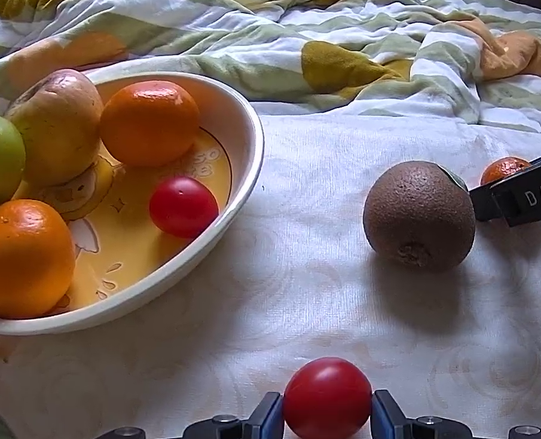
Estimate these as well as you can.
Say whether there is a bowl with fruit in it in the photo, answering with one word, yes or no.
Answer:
Yes
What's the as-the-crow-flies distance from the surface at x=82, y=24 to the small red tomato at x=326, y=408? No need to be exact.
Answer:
The Euclidean distance from the surface at x=82, y=24 to the small red tomato at x=326, y=408 measures 82 centimetres.
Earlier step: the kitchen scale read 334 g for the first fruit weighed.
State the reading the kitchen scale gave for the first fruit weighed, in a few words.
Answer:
It read 334 g.
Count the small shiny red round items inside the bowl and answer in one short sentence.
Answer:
There is one small shiny red round item inside the bowl.
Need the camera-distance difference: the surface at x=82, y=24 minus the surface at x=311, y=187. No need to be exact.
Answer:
The depth gap between the surface at x=311, y=187 and the farther surface at x=82, y=24 is 47 centimetres.
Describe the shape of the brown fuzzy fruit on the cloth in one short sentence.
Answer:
The brown fuzzy fruit is roundish.
